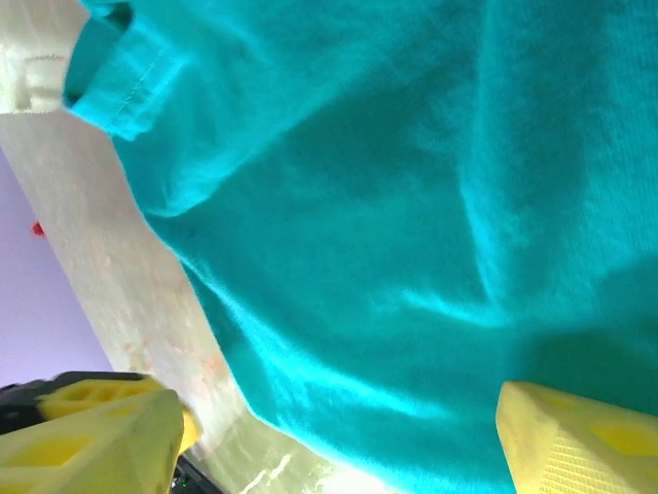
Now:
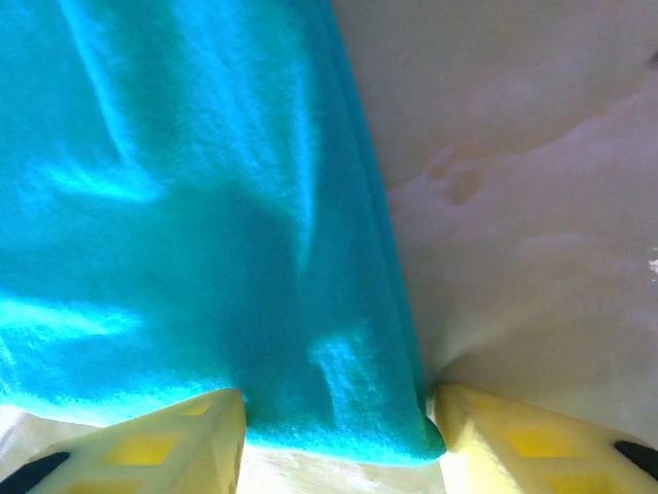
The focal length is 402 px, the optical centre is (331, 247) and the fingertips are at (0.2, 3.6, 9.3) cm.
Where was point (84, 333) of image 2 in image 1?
[388, 408]
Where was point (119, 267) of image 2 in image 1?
[442, 367]
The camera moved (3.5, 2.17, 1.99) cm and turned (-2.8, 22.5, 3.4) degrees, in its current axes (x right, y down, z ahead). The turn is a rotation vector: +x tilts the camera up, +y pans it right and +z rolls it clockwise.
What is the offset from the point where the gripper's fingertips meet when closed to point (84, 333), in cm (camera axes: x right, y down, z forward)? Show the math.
Match in image 1: (388, 408)
Lens distortion: small
Corrected for the turn = (388, 408) rotated by (2.8, -22.5, -3.4) degrees = (237, 389)
Shift in x = 237 - 84 = 153 px
Pixels from centre = 237 - 331 = -94 px
Depth = (focal length * move right - pixels from centre * move ahead) / shift = (402 * 3.5 - (-94) * 1.99) / 153 = (1407 - (-187.06)) / 153 = 1594.06 / 153 = 10.4 cm
Right of the camera = (x - centre x) * depth / focal length = (84 - 331) * 10.4 / 402 = -6.4 cm
Down from the camera = (y - centre y) * depth / focal length = (333 - 247) * 10.4 / 402 = 2.2 cm
Offset = (right, down, depth) - fingertips = (-6.4, 2.2, 10.4) - (0.2, 3.6, 9.3) = (-6.6, -1.4, 1.1) cm
If I closed now, would that point be between the fingertips? no
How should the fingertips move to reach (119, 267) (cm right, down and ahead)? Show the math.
Match in image 1: (442, 367)
Lens distortion: small
Corrected for the turn = (442, 367) rotated by (2.8, -22.5, -3.4) degrees = (287, 340)
Shift in x = 287 - 119 = 168 px
Pixels from centre = 287 - 331 = -44 px
Depth = (focal length * move right - pixels from centre * move ahead) / shift = (402 * 3.5 - (-44) * 1.99) / 168 = (1407 - (-87.56)) / 168 = 1494.56 / 168 = 8.9 cm
Right of the camera = (x - centre x) * depth / focal length = (119 - 331) * 8.9 / 402 = -4.7 cm
Down from the camera = (y - centre y) * depth / focal length = (267 - 247) * 8.9 / 402 = 0.4 cm
Offset = (right, down, depth) - fingertips = (-4.7, 0.4, 8.9) - (0.2, 3.6, 9.3) = (-4.9, -3.2, -0.4) cm
If I closed now, would that point be between the fingertips? no
